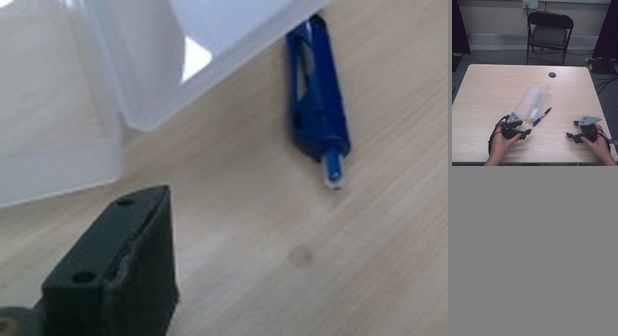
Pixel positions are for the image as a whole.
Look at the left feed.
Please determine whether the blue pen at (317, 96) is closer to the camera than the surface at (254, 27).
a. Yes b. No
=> b. No
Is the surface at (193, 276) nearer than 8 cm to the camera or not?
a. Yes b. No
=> b. No
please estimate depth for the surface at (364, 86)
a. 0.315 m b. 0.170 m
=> b. 0.170 m
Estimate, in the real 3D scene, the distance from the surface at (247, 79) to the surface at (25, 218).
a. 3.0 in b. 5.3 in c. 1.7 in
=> a. 3.0 in
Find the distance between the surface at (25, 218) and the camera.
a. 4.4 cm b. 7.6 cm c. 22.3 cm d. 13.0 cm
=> d. 13.0 cm
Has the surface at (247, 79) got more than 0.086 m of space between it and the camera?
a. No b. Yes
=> b. Yes
